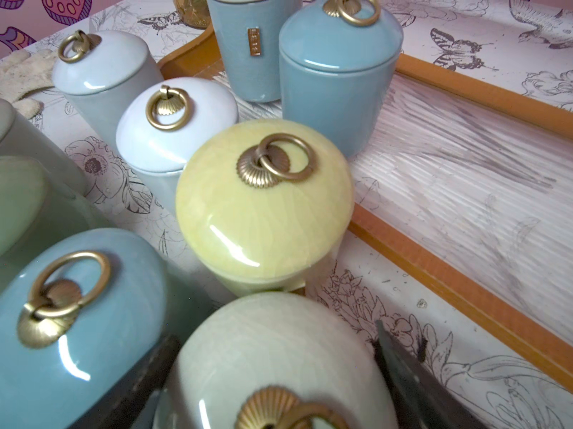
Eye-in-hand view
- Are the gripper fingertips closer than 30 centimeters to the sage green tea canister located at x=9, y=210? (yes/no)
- yes
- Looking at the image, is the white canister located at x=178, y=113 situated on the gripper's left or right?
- left
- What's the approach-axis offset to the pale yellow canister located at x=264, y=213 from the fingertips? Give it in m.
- 0.021 meters
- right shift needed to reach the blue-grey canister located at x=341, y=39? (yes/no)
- yes
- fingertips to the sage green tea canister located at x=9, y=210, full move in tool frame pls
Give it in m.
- left 0.132 meters, up 0.034 meters, forward 0.043 meters
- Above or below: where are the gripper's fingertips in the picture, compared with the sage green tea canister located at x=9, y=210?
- below
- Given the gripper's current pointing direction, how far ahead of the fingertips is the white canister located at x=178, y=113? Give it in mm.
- 77 millimeters
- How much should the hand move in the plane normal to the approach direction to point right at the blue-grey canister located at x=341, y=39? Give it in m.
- right 0.036 meters, up 0.108 meters
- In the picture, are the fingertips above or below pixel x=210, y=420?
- above
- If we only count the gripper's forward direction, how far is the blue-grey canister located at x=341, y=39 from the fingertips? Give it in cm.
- 9.8 centimeters
